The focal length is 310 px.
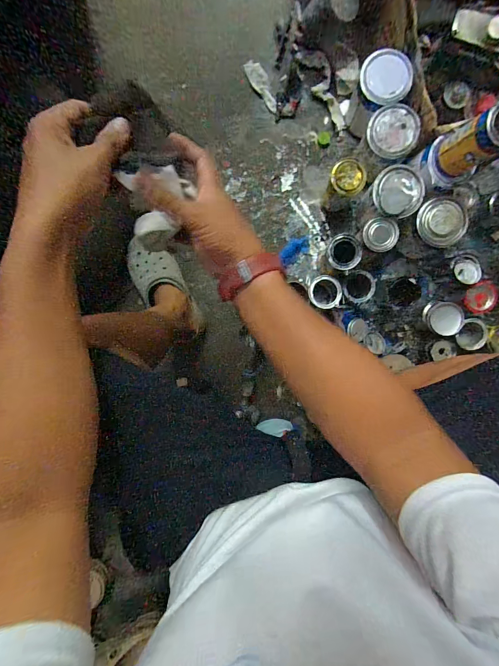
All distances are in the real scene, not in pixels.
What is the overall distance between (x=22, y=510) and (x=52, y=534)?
33 mm

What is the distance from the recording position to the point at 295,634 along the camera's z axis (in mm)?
213

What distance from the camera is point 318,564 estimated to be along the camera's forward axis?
0.865 feet

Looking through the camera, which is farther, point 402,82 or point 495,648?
point 402,82

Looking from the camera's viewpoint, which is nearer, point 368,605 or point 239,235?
point 368,605

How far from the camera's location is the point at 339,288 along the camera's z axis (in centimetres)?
72.9

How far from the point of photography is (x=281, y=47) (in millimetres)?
789

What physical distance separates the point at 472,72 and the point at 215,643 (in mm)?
999

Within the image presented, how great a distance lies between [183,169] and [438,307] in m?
0.655

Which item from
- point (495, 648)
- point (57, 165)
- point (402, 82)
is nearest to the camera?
point (495, 648)

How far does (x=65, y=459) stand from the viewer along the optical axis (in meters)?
0.282

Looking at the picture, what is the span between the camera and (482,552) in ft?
0.625

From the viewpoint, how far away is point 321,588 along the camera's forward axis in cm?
24.3

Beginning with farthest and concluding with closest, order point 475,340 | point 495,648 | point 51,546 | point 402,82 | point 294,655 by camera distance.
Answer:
point 475,340, point 402,82, point 51,546, point 294,655, point 495,648

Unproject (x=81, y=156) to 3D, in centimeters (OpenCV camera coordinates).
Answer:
(-14.9, -15.5, 29.1)

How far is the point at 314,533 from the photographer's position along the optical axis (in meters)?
0.293

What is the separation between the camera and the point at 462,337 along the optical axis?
769 mm

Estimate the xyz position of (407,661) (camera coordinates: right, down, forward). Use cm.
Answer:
(9.6, 19.9, 17.6)

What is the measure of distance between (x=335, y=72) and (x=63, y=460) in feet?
3.162

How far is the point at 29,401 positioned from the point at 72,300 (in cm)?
9.7

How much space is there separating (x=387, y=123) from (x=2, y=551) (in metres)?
0.883

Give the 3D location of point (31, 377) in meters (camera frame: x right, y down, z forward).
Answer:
(-0.188, 0.039, 0.273)

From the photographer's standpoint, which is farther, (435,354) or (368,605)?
(435,354)
